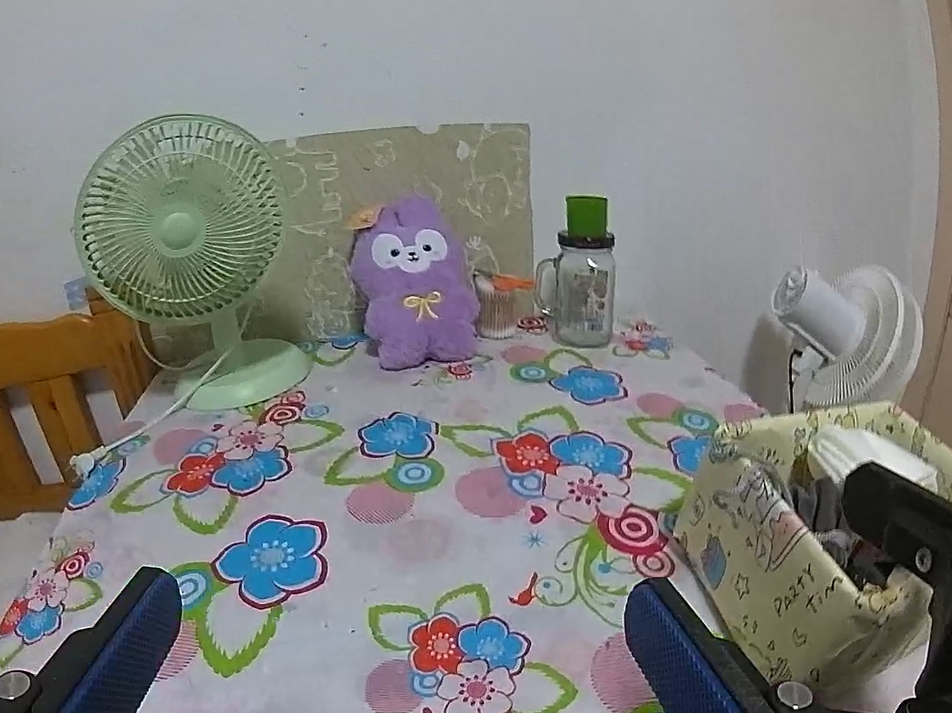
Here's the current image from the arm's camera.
Input: Given a maximum jaw aperture of 70 millimeters, is the purple plush toy at (x=410, y=260) narrow enough to be grasped between the jaws?
A) No B) Yes
Output: A
Input: The yellow box at (x=787, y=602) stays where it is. Does the purple plush toy at (x=410, y=260) need to move up or down in the image to get there?
A) up B) down
Output: B
Input: For the green fan at (x=178, y=213) to reach the yellow box at (x=787, y=602), which depth direction relative to the camera is needed: farther or closer?
A) closer B) farther
Output: A
Input: If the purple plush toy at (x=410, y=260) stays put, which way does the yellow box at (x=787, y=602) go to reach it, right or left?
A) left B) right
Output: A
Input: Which is it in the photo: is the green fan at (x=178, y=213) to the left or to the right of the yellow box at (x=787, y=602)?
A) left B) right
Output: A
